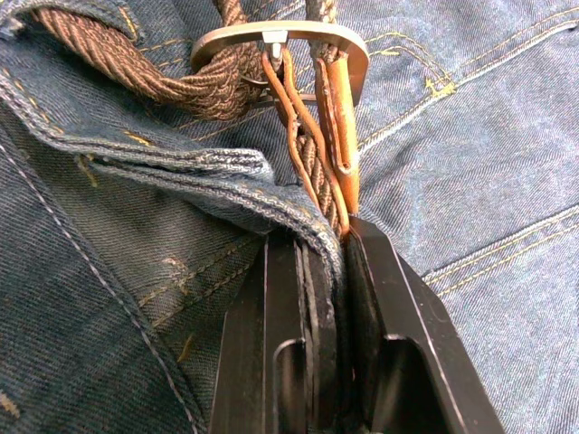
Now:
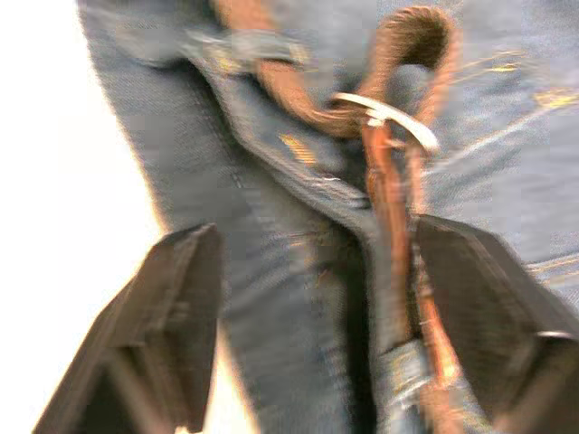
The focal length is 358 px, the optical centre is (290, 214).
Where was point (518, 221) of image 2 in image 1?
[422, 224]
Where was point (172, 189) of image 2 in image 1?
out of view
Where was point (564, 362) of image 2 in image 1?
on the gripper
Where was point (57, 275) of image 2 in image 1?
out of view
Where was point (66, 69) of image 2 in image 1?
out of view
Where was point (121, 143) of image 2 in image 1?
out of view
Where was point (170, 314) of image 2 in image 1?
on the gripper
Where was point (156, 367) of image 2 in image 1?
on the gripper
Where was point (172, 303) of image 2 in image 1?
on the gripper
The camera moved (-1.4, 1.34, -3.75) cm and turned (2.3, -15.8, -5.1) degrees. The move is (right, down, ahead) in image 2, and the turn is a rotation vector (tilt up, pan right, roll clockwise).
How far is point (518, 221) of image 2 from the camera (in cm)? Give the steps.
Match in image 1: (422, 224)
Lens distortion: small
Without the rotation = (422, 224) rotated by (-2.3, 15.8, 5.1) degrees = (548, 260)
Shift in y = 260 - 221 = 39 px
Pixels from centre = 260 - 214 = 46 px
Depth = (focal length * move down - pixels from centre * move ahead) / shift = (358 * 1.34 - 46 * (-3.75)) / 39 = (479.72 - (-172.5)) / 39 = 652.22 / 39 = 16.7 cm
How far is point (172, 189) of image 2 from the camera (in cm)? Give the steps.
Match in image 1: out of view, so can't triangulate
Depth by eye: about 15.4 cm
